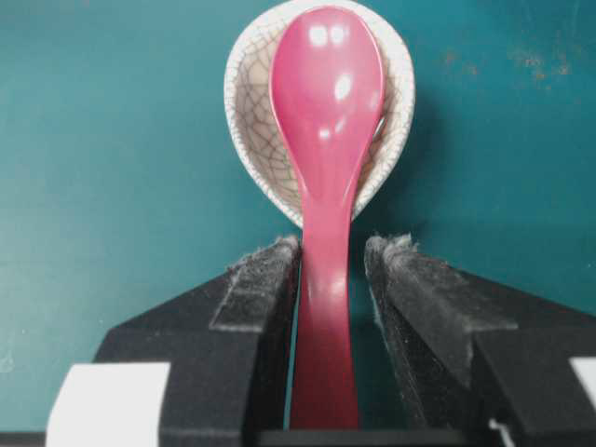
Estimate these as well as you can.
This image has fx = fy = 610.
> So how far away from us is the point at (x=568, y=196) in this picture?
216 mm
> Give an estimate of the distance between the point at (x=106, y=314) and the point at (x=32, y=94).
102 mm
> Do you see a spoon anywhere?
yes
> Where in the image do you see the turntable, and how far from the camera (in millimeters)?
not in this picture
